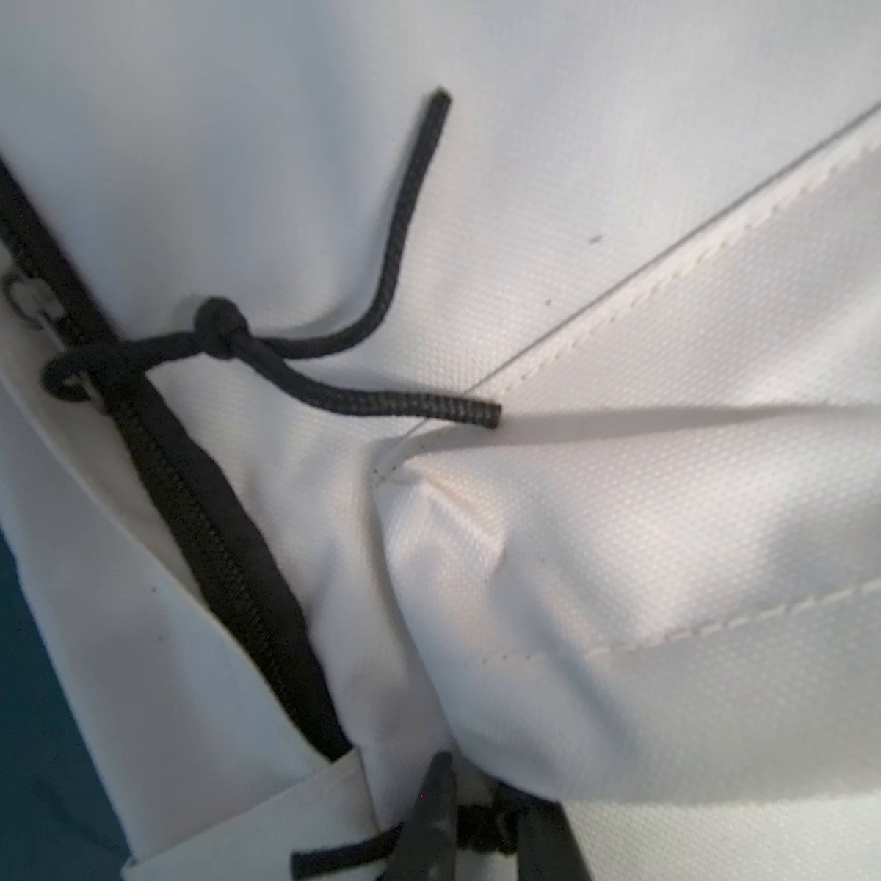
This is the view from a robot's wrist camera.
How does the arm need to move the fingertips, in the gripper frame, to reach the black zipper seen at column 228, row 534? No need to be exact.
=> 49 millimeters left, 35 millimeters up, 16 millimeters forward
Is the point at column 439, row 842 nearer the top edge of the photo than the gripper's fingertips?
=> no
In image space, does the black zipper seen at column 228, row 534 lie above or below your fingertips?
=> above
